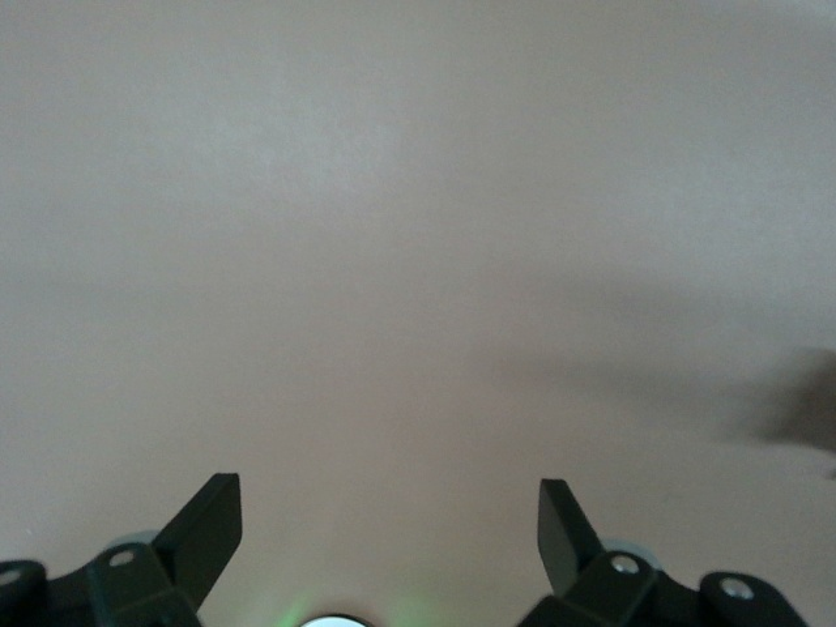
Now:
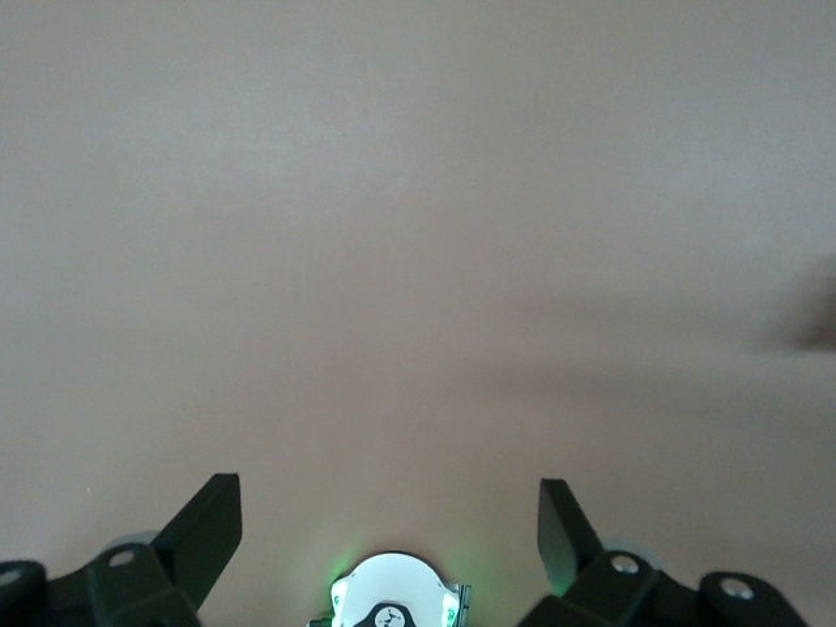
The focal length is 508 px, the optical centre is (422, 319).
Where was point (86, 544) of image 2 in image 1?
hidden
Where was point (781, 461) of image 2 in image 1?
[742, 552]
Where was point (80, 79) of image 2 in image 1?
[36, 119]
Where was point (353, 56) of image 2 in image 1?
[317, 114]
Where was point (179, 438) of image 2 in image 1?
[126, 486]
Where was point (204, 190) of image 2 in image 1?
[160, 239]
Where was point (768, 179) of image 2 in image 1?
[742, 267]
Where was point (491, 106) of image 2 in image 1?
[458, 174]
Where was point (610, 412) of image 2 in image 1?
hidden
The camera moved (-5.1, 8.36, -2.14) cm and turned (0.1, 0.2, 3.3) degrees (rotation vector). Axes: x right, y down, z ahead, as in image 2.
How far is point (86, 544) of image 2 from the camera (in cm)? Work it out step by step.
Match in image 1: hidden, so can't triangulate
Estimated depth ≈ 74.1 cm
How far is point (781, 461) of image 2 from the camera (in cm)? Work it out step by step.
Match in image 1: (742, 552)
Lens distortion: small
With the camera's turn undone = (742, 552) rotated by (-0.1, -0.2, -3.3) degrees = (753, 534)
Parallax in y = 534 - 461 = 73 px
Pixels from centre = 534 - 319 = 215 px
Depth = (focal length · move down - pixels from centre · move ahead) / parallax = (508 · 8.36 - 215 · (-2.14)) / 73 = (4246.88 - (-460.1)) / 73 = 4706.98 / 73 = 64.5 cm
